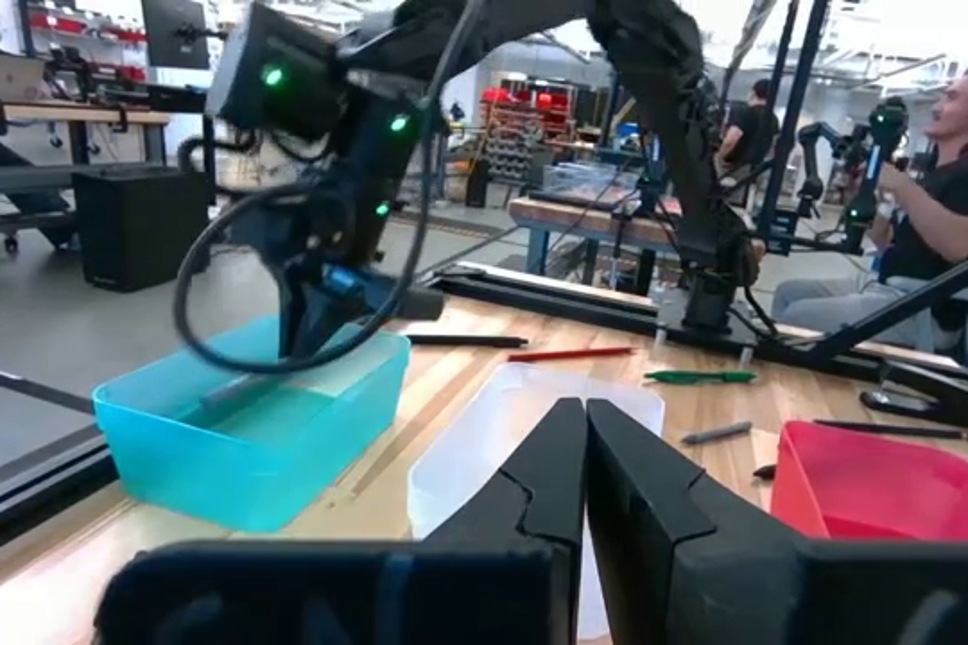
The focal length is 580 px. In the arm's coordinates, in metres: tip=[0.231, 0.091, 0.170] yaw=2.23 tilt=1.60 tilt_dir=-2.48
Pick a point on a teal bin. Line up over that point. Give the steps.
Teal bin: at (232, 459)
Spot straight below the gripper: below the image
Gap right in the image ≈ -0.166 m
Gap up in the image ≈ 0.181 m
Image right, in the arm's axes = (cos(yaw), sin(yaw)) = (cos(2.23), sin(2.23)) = (-0.612, 0.790)
Image up, in the arm's axes = (-sin(yaw), cos(yaw)) = (-0.790, -0.612)
Move = gap right · image right + gap up · image up = -0.166 · (-0.612, 0.790) + 0.181 · (-0.790, -0.612) = (-0.041, -0.242) m
New position = tip + move = (0.231, 0.091) + (-0.041, -0.242) = (0.190, -0.151) m
Length of the move = √((-0.041)² + (-0.242)²) = 0.245 m
Lined up before moving (within 0.02 m)? 0.245 ≥ 0.02, so no
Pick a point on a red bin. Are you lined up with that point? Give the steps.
Red bin: at (868, 486)
Spot straight below the gripper: below the image
Gap right in the image ≈ 0.253 m
Gap up in the image ≈ 0.272 m
Image right, in the arm's axes = (cos(yaw), sin(yaw)) = (cos(2.23), sin(2.23)) = (-0.612, 0.790)
Image up, in the arm's axes = (-sin(yaw), cos(yaw)) = (-0.790, -0.612)
Move = gap right · image right + gap up · image up = 0.253 · (-0.612, 0.790) + 0.272 · (-0.790, -0.612) = (-0.370, 0.033) m
New position = tip + move = (0.231, 0.091) + (-0.370, 0.033) = (-0.139, 0.124) m
Length of the move = √((-0.370)² + 0.033²) = 0.371 m
Lined up (within 0.02 m)? 0.371 ≥ 0.02, so no
